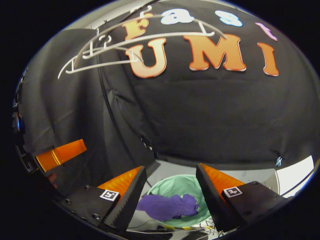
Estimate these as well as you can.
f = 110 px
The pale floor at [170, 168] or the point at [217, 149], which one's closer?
point at [217, 149]

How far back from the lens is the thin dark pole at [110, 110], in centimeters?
52.4

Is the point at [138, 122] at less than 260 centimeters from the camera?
Yes

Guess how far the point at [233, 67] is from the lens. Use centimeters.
46.0

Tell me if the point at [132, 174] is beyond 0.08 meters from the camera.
Yes

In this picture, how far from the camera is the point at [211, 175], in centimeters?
10.3

